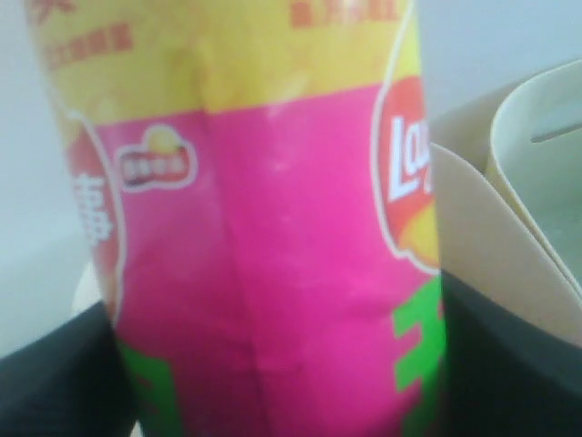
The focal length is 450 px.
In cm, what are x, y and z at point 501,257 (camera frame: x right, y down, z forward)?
(8.6, 2.4, 18.2)

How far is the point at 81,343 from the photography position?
0.253 feet

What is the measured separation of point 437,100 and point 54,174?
177 millimetres

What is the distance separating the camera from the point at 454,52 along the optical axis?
0.652 feet

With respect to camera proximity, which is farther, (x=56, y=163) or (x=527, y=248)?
(x=56, y=163)

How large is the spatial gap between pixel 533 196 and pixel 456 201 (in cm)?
12.4

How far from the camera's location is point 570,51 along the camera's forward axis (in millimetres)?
216

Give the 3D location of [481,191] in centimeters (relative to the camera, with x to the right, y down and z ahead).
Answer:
(7.8, -0.3, 18.3)

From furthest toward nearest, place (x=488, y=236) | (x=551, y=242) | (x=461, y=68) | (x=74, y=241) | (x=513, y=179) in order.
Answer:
1. (x=551, y=242)
2. (x=513, y=179)
3. (x=74, y=241)
4. (x=461, y=68)
5. (x=488, y=236)

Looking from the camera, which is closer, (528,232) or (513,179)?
(528,232)

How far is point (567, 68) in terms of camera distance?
0.701 feet

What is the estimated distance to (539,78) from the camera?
0.211m

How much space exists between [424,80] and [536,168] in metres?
0.106

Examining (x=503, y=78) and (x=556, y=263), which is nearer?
(x=556, y=263)

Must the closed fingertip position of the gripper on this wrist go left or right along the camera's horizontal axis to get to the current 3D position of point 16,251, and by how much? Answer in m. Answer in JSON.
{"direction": "left", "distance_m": 0.135}

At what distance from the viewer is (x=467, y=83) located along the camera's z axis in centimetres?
21.4

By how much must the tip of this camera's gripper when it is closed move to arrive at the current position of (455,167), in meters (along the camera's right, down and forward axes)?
(0.069, -0.045, 0.072)

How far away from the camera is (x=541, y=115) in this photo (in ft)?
0.762

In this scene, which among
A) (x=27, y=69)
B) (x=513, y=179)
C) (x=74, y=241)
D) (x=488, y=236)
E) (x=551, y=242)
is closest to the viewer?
(x=27, y=69)

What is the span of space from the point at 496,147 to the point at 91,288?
0.608ft

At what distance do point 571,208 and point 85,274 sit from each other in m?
0.305

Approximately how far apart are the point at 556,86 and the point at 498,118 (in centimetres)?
4.6

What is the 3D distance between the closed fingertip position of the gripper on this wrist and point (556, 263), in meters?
0.101

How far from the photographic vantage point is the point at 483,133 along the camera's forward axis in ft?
0.700

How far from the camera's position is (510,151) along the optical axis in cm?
23.3

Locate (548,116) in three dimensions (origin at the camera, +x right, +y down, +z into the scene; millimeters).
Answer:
(136, -43, 237)
